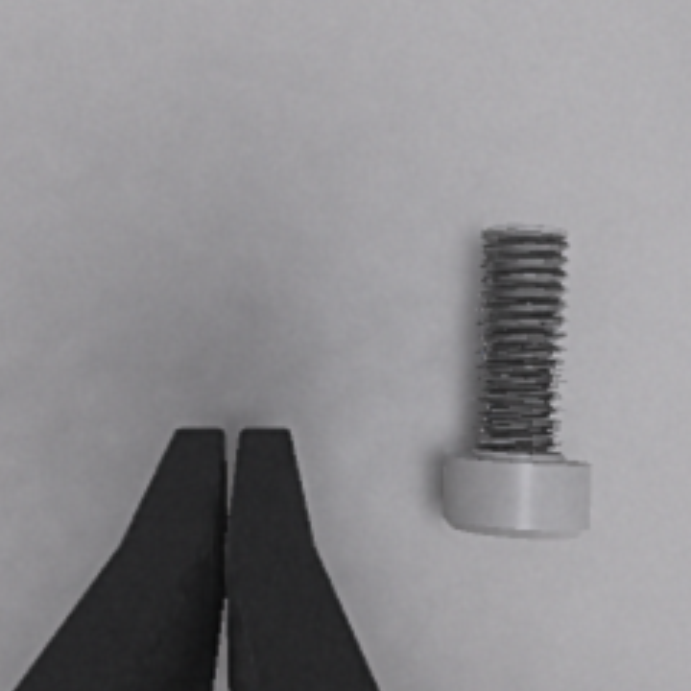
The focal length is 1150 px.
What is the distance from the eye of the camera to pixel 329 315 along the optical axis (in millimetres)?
106

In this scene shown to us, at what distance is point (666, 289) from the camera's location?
0.353ft

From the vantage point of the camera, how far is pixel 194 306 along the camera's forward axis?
10.6 centimetres

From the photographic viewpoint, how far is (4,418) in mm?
105

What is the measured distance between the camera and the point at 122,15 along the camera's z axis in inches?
4.18
